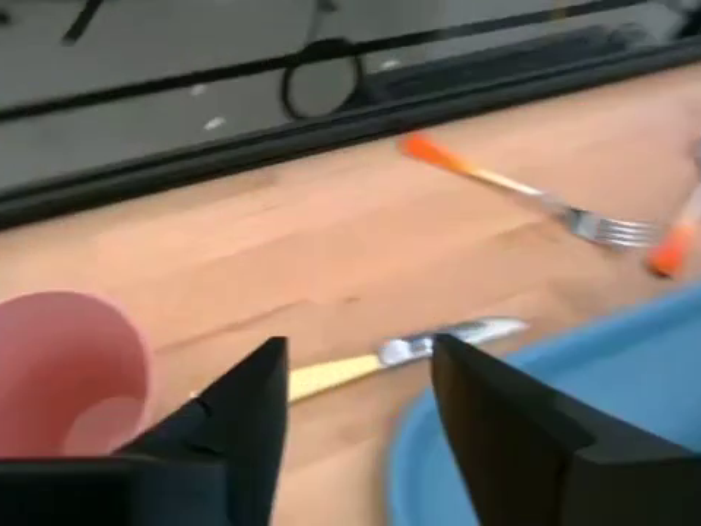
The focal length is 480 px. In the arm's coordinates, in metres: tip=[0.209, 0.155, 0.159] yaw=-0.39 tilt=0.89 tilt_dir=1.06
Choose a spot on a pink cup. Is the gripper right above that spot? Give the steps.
Pink cup: at (27, 387)
Spot straight below the gripper: (285, 461)
Offset right in the image ≈ -0.121 m
Offset up in the image ≈ 0.022 m
Image right, in the arm's axes = (cos(yaw), sin(yaw)) = (cos(-0.39), sin(-0.39)) = (0.925, -0.380)
Image up, in the arm's axes = (-sin(yaw), cos(yaw)) = (0.380, 0.925)
Move = offset right * image right + offset up * image up = -0.121 * (0.925, -0.380) + 0.022 * (0.380, 0.925) = (-0.104, 0.066) m
Target = tip + move = (0.209, 0.155) + (-0.104, 0.066) = (0.105, 0.221) m
Distance to move = sqrt((-0.104)^2 + 0.066^2) = 0.123 m
Lined up (within 0.02 m)? 0.123 >= 0.02, so no
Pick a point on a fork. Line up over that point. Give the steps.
Fork: at (611, 233)
Spot straight below the gripper: (285, 461)
Offset right in the image ≈ 0.238 m
Offset up in the image ≈ 0.162 m
Image right, in the arm's axes = (cos(yaw), sin(yaw)) = (cos(-0.39), sin(-0.39)) = (0.925, -0.380)
Image up, in the arm's axes = (-sin(yaw), cos(yaw)) = (0.380, 0.925)
Move = offset right * image right + offset up * image up = 0.238 * (0.925, -0.380) + 0.162 * (0.380, 0.925) = (0.282, 0.059) m
Target = tip + move = (0.209, 0.155) + (0.282, 0.059) = (0.491, 0.214) m
Distance to move = sqrt(0.282^2 + 0.059^2) = 0.288 m
Already lined up (within 0.02 m)? 0.288 >= 0.02, so no
